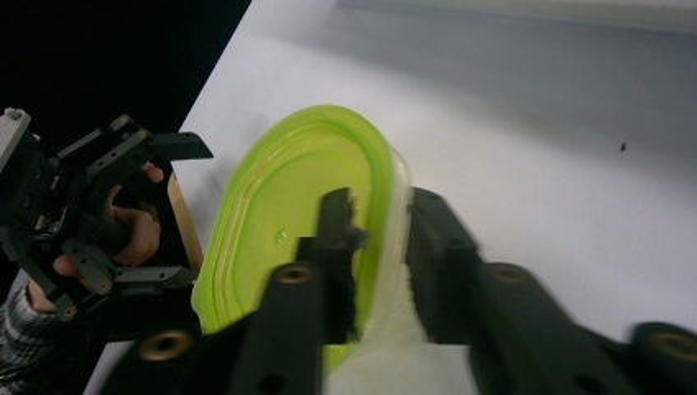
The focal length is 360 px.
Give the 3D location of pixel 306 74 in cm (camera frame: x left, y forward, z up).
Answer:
(3.1, 27.7, 9.6)

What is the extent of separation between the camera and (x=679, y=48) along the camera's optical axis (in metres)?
0.117

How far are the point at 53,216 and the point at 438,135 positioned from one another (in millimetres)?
238

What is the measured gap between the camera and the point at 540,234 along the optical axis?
0.426 feet

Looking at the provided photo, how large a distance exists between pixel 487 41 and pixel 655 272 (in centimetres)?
12.0

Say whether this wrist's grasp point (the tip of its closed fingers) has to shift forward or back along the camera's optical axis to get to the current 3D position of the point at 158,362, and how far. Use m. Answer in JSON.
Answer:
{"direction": "back", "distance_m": 0.059}

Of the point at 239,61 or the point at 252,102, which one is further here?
the point at 239,61

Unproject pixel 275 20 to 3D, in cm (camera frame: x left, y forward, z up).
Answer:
(7.1, 35.1, 17.6)

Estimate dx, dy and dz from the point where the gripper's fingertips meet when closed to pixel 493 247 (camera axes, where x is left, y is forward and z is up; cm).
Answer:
(-4.9, 2.7, -1.1)

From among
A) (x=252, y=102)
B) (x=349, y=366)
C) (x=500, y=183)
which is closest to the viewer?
(x=500, y=183)

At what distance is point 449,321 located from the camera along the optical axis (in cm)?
7.7

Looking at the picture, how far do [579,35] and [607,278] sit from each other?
0.096 meters

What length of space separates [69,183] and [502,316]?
27.3 cm

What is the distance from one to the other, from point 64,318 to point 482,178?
244 millimetres

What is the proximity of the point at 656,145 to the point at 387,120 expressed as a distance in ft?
0.393

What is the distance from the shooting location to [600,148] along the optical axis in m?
0.124

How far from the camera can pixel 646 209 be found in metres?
0.111

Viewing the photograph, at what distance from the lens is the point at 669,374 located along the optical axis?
0.050 meters

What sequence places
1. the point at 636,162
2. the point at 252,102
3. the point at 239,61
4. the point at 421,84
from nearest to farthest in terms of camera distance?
the point at 636,162 → the point at 421,84 → the point at 252,102 → the point at 239,61

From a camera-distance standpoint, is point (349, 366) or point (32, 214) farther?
point (32, 214)

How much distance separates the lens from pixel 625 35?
5.09 inches

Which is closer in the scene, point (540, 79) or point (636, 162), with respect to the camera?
point (636, 162)

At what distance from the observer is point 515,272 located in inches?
2.84

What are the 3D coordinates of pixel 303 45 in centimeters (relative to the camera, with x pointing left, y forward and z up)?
(3.6, 29.5, 12.7)

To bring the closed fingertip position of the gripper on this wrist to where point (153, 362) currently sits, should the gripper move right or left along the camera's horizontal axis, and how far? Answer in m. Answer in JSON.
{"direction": "left", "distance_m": 0.038}

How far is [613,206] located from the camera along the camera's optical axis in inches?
4.61

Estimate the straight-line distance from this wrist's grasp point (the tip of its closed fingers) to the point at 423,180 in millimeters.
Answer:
69
